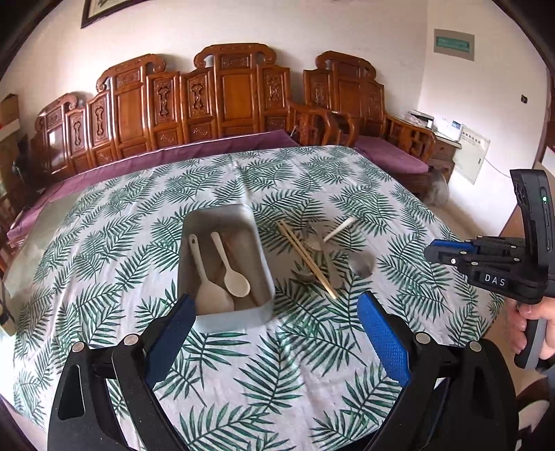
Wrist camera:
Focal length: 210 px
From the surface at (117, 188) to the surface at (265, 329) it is 0.623 metres.
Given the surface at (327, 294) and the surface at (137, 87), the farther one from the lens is the surface at (137, 87).
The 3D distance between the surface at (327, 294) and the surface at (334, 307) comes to 0.024 metres.
